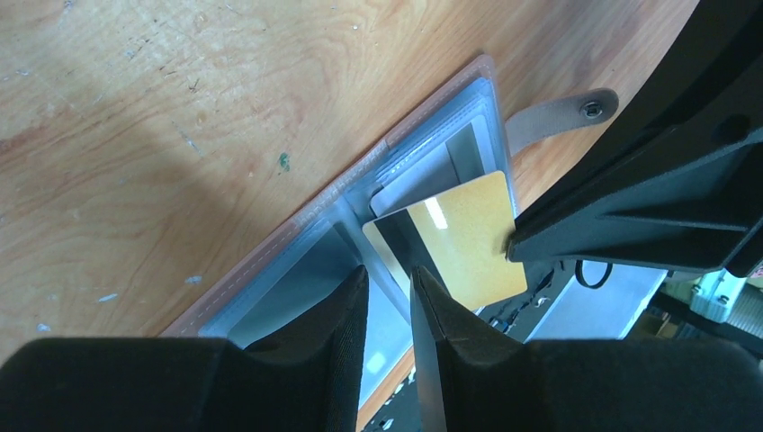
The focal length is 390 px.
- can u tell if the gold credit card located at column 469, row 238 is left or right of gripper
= right
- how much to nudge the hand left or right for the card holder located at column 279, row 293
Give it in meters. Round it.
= left 0.04
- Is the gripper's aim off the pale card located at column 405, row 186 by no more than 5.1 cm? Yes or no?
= Yes.
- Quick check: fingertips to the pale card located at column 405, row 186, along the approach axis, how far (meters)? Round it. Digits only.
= 0.02
